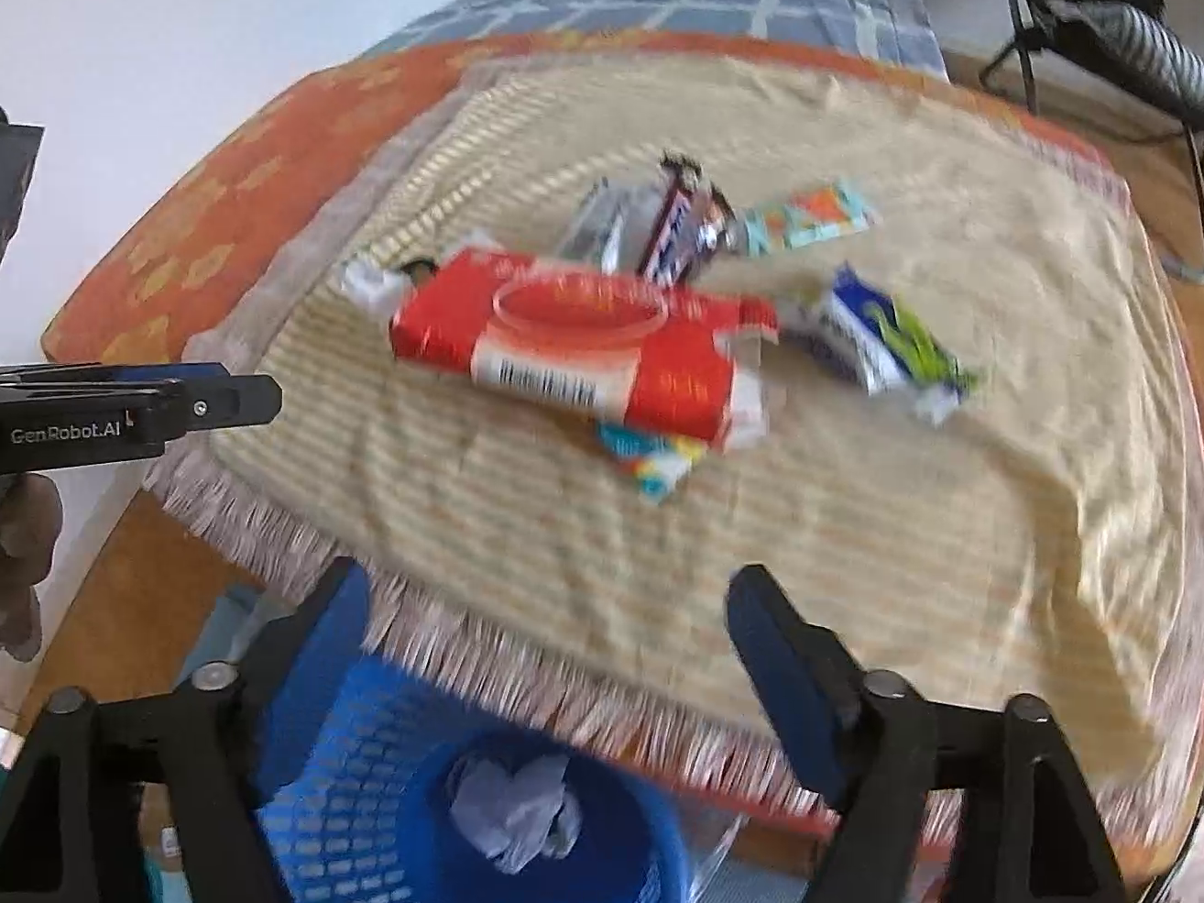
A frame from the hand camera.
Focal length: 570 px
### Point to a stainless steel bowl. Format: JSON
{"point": null}

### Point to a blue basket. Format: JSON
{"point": [465, 830]}

